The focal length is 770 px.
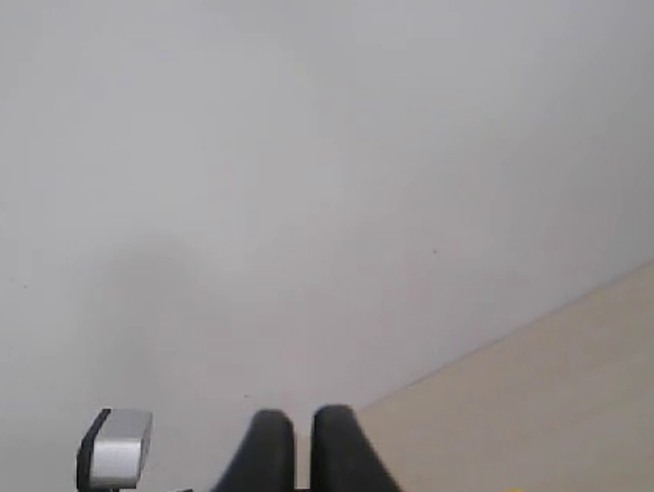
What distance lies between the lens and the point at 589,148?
2.088 feet

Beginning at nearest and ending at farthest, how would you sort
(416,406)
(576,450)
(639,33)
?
(576,450)
(639,33)
(416,406)

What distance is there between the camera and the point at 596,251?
0.67 meters

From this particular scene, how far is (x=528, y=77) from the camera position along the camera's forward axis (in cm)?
62.0

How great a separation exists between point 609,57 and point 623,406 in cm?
26.9

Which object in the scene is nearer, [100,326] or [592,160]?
[592,160]

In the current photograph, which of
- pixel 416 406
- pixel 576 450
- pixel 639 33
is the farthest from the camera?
pixel 416 406

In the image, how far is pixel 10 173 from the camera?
674 mm

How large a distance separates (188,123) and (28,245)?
192 mm

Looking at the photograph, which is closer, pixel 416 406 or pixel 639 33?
pixel 639 33

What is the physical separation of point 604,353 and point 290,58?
335 mm

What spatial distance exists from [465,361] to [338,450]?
0.62 metres

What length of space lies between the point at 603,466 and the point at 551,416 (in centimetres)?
7.9

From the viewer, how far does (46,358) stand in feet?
2.42

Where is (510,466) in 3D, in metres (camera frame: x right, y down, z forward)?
(0.125, 0.150, 0.532)

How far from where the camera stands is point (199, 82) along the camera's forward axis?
25.03 inches

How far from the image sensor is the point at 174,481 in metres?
0.78

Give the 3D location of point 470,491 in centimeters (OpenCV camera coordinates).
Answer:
(9.8, 16.7, 53.1)

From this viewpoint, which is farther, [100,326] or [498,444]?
[100,326]

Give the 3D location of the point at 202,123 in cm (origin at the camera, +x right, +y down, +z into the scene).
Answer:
(-10.5, -10.4, 64.8)

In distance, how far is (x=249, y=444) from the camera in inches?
3.98

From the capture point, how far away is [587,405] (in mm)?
546

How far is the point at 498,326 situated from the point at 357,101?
239mm
